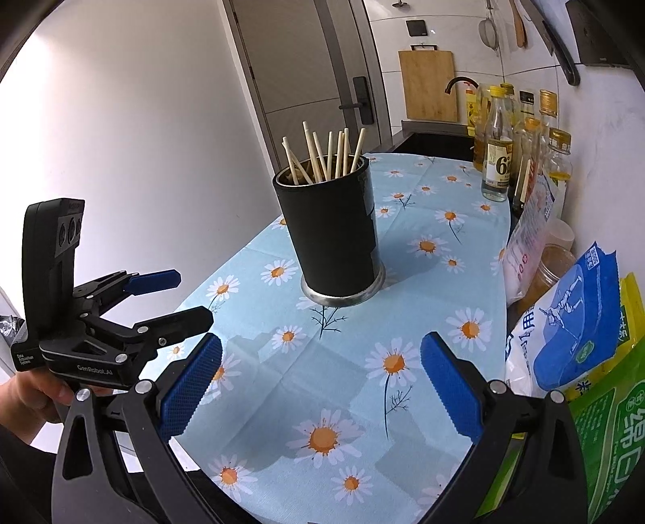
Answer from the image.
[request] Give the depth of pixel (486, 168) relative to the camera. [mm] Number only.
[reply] 401
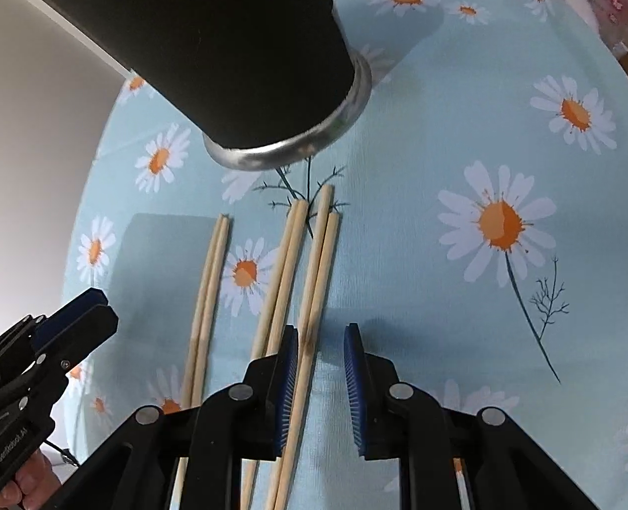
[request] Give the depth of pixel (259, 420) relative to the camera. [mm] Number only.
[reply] 72
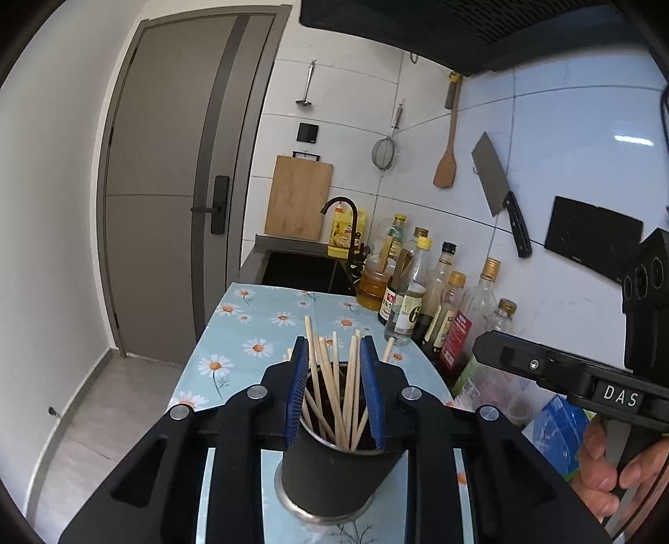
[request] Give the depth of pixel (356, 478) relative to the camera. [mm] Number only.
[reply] 150
